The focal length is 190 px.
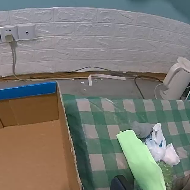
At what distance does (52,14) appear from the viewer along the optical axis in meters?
0.763

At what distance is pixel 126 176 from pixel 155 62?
0.888 metres

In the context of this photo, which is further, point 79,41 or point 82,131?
point 79,41

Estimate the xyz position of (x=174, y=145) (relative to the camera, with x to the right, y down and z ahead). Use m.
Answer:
(0.210, 0.117, 0.431)

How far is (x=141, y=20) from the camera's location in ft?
2.854

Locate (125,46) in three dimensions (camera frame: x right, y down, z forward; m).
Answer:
(0.173, -0.262, 0.976)

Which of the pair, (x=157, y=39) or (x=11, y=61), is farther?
(x=157, y=39)

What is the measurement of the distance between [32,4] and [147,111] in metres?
0.627

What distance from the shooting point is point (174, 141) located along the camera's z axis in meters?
0.440

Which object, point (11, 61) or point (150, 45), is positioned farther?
point (150, 45)

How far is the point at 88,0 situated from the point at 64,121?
0.662m

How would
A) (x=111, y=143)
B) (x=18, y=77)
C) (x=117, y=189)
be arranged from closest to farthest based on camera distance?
(x=117, y=189), (x=111, y=143), (x=18, y=77)

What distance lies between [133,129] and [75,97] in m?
0.152

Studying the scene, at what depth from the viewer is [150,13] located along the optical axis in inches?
33.34

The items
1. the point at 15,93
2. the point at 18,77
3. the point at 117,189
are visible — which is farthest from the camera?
the point at 18,77

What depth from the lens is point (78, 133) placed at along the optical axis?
0.373m

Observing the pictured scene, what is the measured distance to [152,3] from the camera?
2.640ft

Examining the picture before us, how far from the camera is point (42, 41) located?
855 millimetres

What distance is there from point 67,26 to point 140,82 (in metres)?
0.556

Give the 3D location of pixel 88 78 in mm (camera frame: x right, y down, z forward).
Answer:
(-34, -96, 1058)

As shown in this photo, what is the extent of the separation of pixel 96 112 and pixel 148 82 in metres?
0.812

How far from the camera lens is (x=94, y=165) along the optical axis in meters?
0.331

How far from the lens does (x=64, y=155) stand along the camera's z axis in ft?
1.131
